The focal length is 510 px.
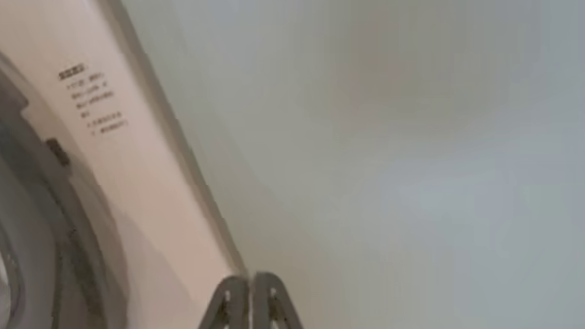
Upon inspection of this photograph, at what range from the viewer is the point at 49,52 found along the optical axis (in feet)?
1.09

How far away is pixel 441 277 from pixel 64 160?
0.30 meters

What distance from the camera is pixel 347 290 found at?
0.40 metres

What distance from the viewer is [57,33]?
327 mm

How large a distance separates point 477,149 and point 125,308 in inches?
12.12

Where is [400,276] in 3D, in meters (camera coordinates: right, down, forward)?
(0.083, 0.086, 0.388)

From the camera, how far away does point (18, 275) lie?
38.9cm

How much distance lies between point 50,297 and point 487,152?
337 millimetres

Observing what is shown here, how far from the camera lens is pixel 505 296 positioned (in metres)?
0.39

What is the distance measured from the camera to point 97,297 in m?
0.36

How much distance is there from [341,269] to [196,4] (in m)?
0.21

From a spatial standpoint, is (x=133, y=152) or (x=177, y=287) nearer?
(x=133, y=152)

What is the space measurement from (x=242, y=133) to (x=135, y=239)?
126 mm

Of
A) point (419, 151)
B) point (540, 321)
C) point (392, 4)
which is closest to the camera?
point (392, 4)

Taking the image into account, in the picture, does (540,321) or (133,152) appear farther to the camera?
(540,321)

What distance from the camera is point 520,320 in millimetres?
399

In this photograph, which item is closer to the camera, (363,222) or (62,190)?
(62,190)

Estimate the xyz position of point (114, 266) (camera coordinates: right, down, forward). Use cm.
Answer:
(-14.8, 8.4, 40.6)

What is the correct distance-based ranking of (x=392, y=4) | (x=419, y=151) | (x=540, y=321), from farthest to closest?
(x=540, y=321), (x=419, y=151), (x=392, y=4)

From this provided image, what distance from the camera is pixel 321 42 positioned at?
12.63 inches

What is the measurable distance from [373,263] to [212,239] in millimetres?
125

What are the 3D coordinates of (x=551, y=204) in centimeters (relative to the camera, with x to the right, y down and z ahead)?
(17.5, 2.8, 35.5)

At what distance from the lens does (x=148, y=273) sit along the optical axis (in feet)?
1.33
